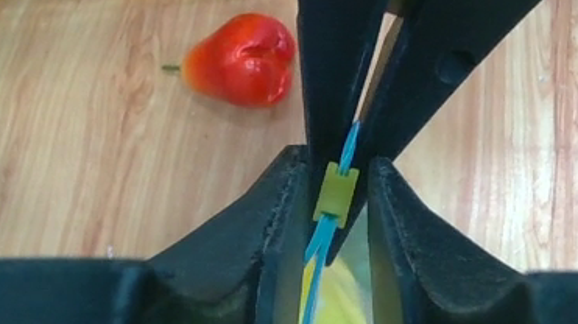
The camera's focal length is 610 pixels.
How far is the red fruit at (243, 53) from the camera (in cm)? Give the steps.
Physical size ≈ 6.0 cm
Edge pixels: (228, 102), (255, 14)
Size in the image = √((255 - 228)² + (102 - 14)²) = 92 px
Depth = focal length · physical size / size in the image = 610 · 6.0 / 92 = 39.8 cm
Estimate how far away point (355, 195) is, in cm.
15.9
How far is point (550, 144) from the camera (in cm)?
40.5
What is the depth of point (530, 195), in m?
0.394
